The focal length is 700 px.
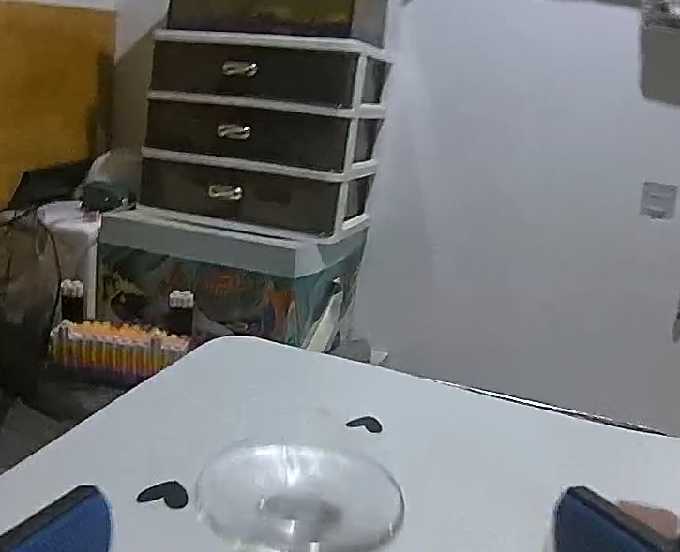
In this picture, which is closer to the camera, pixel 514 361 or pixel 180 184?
pixel 180 184

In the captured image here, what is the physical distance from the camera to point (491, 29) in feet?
3.48

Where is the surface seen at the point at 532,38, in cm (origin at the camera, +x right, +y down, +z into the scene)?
(30.5, -38.2, 104.4)

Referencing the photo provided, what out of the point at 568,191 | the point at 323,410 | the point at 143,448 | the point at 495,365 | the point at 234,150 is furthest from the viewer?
the point at 495,365

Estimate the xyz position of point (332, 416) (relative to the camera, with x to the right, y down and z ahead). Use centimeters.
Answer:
(-0.5, 10.1, 49.8)

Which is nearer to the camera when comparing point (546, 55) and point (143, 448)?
point (143, 448)

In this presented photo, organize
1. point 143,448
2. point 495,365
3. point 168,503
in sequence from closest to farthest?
point 168,503 → point 143,448 → point 495,365

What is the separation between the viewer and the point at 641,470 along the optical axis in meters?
0.46

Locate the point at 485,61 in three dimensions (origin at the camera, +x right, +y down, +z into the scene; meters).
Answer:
(0.233, -0.349, 1.078)

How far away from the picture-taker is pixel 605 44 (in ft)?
3.30

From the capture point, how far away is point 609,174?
105.5cm

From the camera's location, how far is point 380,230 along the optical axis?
47.06 inches

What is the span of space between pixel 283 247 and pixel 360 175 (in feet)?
0.69

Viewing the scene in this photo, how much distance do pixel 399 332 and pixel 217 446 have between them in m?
0.80

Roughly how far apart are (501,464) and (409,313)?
29.66 inches

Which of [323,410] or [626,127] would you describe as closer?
[323,410]

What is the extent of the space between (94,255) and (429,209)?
0.55 metres

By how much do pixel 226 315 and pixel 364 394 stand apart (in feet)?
1.53

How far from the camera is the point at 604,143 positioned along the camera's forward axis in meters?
1.05

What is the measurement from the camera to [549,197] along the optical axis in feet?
3.60

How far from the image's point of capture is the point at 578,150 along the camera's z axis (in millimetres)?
1063

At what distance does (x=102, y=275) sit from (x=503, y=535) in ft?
2.65

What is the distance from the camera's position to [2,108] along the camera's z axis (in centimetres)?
102.6
